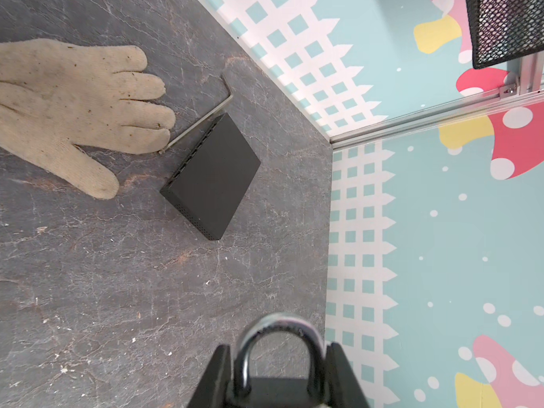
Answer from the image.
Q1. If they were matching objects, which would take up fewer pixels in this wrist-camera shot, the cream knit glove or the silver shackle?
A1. the cream knit glove

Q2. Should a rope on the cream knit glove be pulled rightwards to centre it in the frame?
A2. yes

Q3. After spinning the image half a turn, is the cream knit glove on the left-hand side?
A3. no

